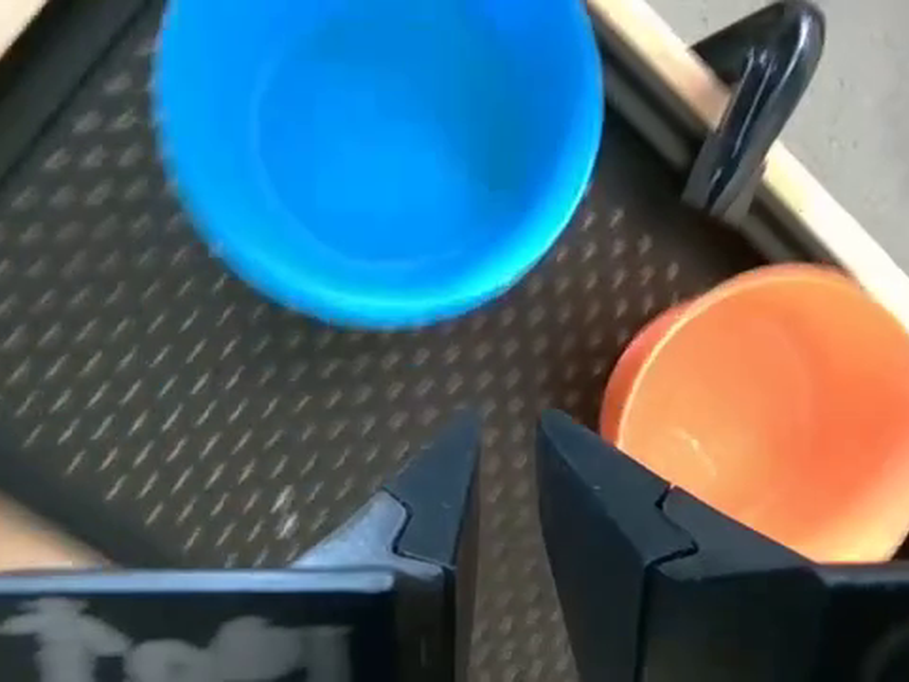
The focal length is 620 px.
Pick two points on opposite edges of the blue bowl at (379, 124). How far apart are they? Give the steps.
Actual span ≈ 11.5 cm
Edges: (167, 163), (591, 163)
Apparent span = 591 - 167 = 424 px
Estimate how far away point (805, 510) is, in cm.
22.9
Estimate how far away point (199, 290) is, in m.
0.21
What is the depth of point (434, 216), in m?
0.22
